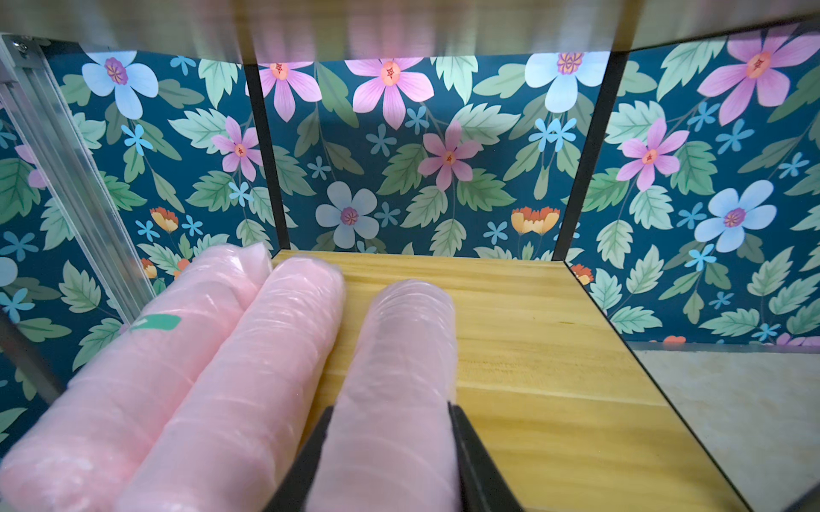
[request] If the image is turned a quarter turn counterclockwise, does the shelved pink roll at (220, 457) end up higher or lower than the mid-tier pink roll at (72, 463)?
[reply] Higher.
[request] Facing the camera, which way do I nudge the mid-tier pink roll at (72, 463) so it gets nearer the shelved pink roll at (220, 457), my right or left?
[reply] Left.
